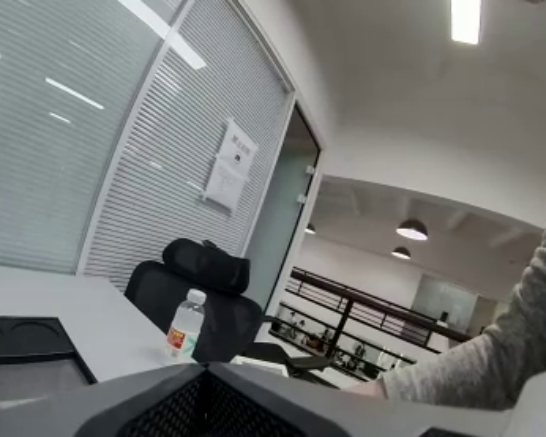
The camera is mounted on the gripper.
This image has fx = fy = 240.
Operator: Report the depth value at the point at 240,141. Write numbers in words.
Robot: One hundred forty-four centimetres.
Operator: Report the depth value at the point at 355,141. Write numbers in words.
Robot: Two hundred seventy-eight centimetres.
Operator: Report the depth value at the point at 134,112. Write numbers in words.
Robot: Eighty-one centimetres.
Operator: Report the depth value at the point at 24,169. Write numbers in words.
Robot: Fifty centimetres.
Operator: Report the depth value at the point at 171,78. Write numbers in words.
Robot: Ninety-five centimetres.
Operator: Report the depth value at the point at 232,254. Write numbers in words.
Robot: One hundred sixty-three centimetres.
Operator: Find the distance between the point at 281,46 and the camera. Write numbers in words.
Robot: One hundred sixty-two centimetres.
